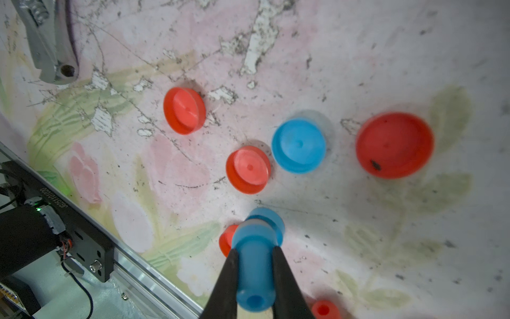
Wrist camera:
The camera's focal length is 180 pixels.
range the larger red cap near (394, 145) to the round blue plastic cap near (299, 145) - 0.04 m
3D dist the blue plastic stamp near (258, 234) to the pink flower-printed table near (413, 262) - 0.08 m
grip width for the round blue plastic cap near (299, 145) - 0.03 m
